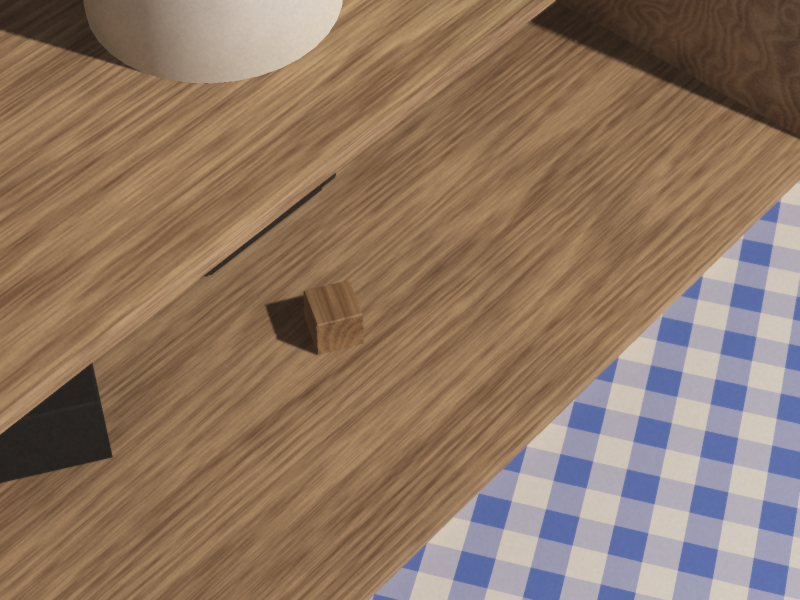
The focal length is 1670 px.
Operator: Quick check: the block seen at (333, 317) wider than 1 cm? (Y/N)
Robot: Y
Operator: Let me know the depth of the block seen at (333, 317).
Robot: around 60.2 cm
